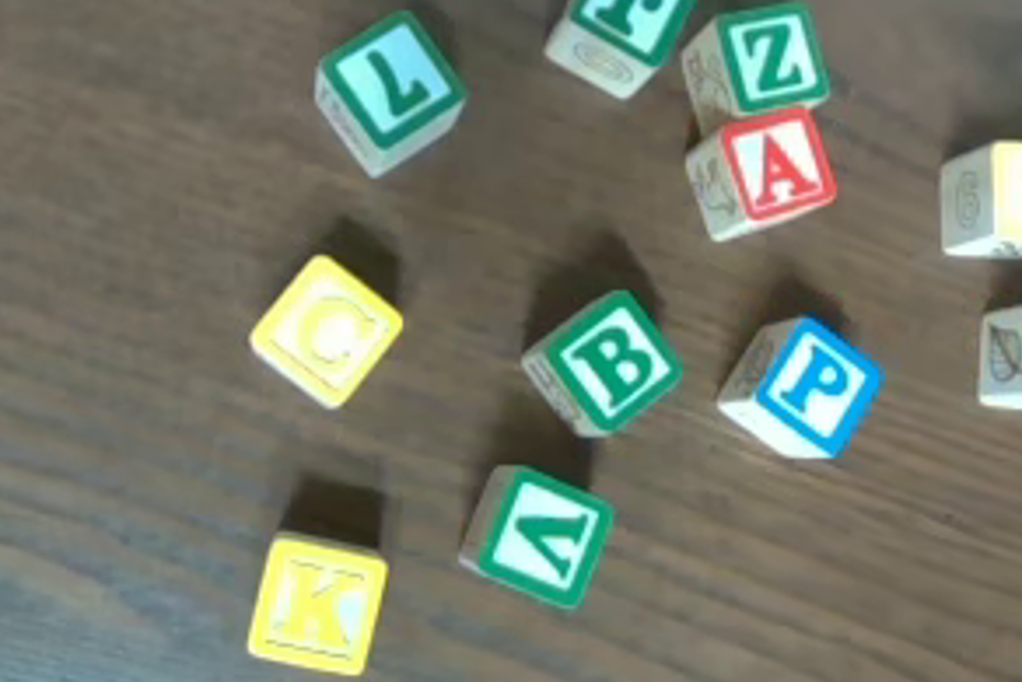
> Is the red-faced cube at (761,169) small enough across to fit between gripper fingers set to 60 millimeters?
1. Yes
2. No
1. Yes
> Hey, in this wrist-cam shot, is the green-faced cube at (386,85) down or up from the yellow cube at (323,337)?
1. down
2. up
2. up
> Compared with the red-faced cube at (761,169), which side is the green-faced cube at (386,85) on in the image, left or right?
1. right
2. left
2. left
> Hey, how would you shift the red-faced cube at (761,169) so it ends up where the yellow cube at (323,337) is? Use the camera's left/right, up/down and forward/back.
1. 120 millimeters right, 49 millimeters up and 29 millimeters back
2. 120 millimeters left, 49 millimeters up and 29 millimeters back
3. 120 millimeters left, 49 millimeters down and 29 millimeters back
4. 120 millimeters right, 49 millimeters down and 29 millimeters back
3. 120 millimeters left, 49 millimeters down and 29 millimeters back
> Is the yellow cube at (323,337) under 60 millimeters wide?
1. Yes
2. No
1. Yes
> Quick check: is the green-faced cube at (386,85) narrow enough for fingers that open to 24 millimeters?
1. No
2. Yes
1. No
